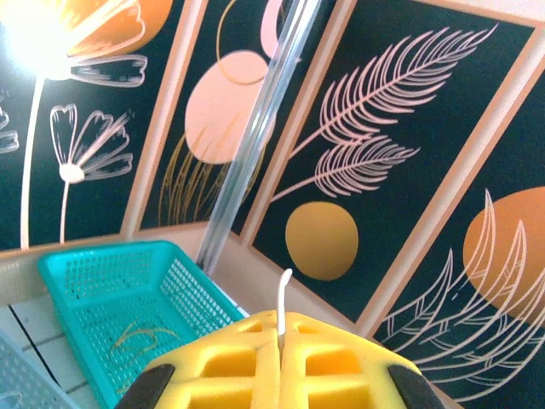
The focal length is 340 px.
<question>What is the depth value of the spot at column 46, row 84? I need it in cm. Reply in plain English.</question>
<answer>The depth of the spot at column 46, row 84 is 43.9 cm.</answer>
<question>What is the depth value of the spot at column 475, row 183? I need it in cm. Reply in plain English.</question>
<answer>The depth of the spot at column 475, row 183 is 57.5 cm.</answer>
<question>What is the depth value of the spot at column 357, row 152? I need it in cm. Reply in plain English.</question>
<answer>The depth of the spot at column 357, row 152 is 68.7 cm.</answer>
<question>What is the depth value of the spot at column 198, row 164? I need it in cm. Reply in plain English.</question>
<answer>The depth of the spot at column 198, row 164 is 73.8 cm.</answer>
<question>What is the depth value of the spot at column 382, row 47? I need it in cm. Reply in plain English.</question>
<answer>The depth of the spot at column 382, row 47 is 63.9 cm.</answer>
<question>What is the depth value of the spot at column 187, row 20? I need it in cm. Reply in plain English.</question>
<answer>The depth of the spot at column 187, row 20 is 54.3 cm.</answer>
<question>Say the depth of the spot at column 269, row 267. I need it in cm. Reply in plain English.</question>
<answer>The photo places the spot at column 269, row 267 at a depth of 83.1 cm.</answer>
